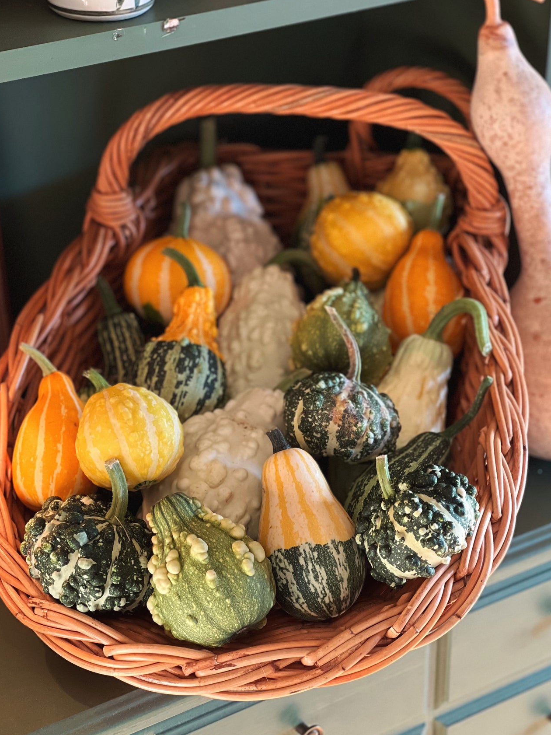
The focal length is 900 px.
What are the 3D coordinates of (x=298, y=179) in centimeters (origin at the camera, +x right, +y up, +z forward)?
(3, 27, 128)

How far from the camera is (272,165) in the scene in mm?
1278

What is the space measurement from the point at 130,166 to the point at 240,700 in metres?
0.72

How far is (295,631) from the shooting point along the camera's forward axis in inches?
30.6

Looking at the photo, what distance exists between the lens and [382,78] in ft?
3.80

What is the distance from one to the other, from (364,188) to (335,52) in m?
0.22

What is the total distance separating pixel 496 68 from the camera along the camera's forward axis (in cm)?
98

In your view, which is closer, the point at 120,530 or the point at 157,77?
the point at 120,530

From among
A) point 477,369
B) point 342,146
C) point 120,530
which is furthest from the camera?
point 342,146

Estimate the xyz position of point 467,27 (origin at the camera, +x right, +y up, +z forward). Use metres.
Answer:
(0.24, 0.43, 1.12)

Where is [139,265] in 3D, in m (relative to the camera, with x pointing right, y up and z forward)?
(-0.17, 0.12, 1.09)

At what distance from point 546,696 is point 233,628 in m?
0.53

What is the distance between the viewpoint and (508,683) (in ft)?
3.39

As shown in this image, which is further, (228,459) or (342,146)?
(342,146)

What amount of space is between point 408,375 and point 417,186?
316mm

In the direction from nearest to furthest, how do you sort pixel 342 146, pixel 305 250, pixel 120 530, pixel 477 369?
pixel 120 530 < pixel 477 369 < pixel 305 250 < pixel 342 146

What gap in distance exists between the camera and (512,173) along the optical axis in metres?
1.02

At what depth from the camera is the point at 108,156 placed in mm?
1035

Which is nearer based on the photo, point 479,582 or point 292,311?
point 479,582

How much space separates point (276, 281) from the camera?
1093 millimetres

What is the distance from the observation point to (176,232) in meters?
1.13

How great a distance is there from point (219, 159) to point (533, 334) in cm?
51

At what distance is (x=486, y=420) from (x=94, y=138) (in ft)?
2.17
